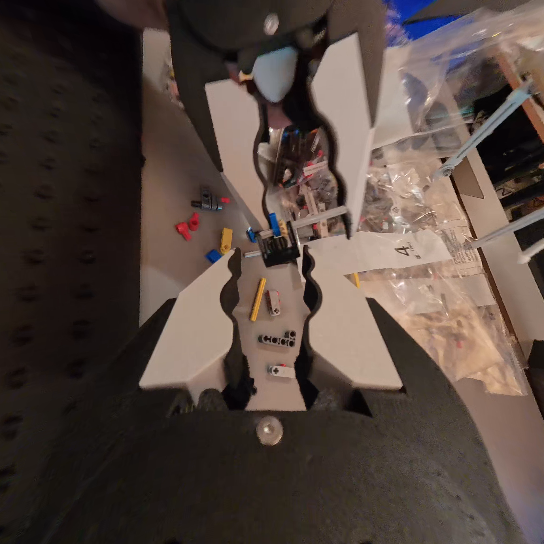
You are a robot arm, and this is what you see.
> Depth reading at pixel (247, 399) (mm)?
The camera is 169 mm from pixel (247, 399).
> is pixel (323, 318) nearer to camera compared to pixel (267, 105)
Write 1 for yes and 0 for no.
1
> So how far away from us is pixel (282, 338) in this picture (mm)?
Around 192 mm.
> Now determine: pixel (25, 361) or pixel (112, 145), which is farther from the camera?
It's pixel (112, 145).
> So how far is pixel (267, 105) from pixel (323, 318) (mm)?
It comes to 146 mm.
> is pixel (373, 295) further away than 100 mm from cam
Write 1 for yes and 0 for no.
1
